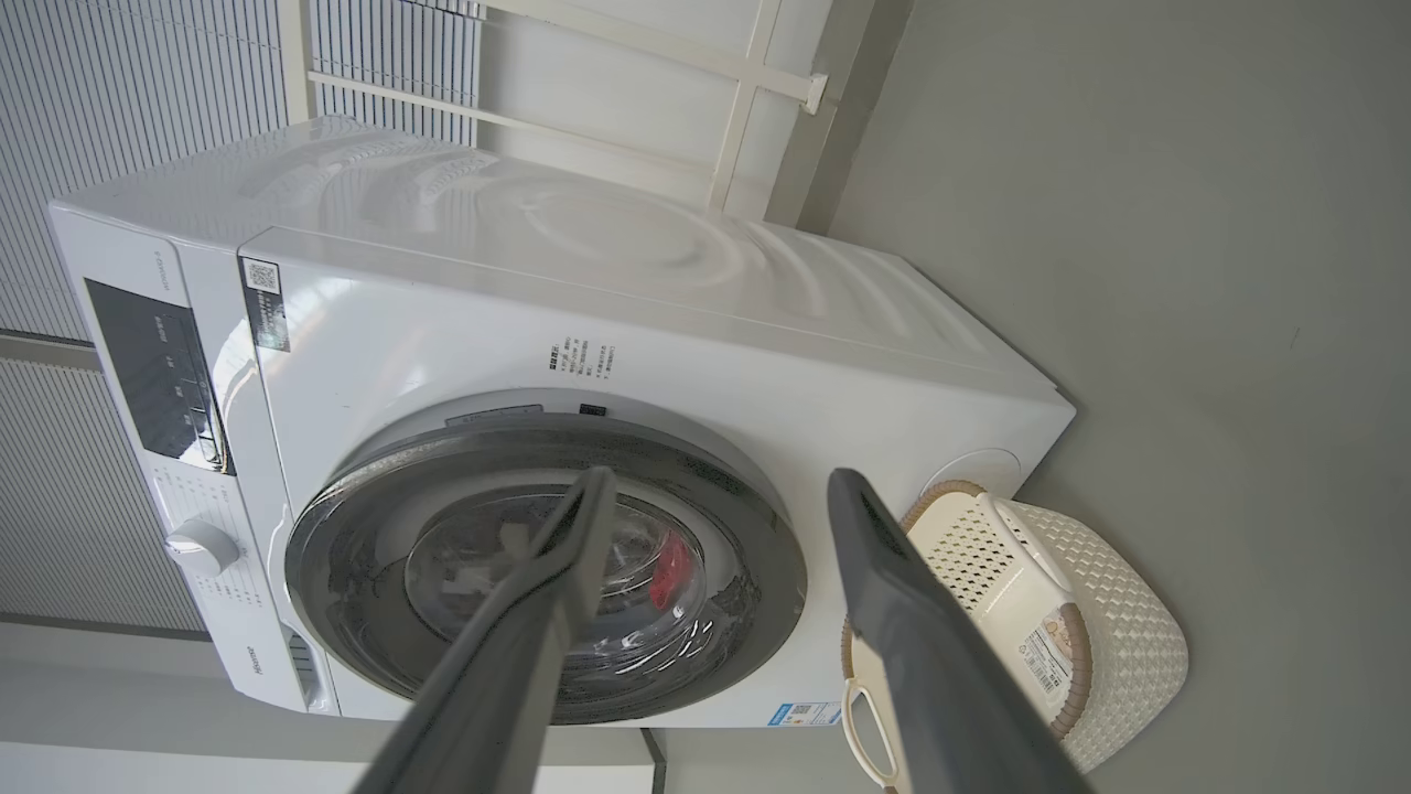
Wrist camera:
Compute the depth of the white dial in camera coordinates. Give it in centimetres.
about 47.5 centimetres

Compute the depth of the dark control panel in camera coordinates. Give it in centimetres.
about 39.6 centimetres

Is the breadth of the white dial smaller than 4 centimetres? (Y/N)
N

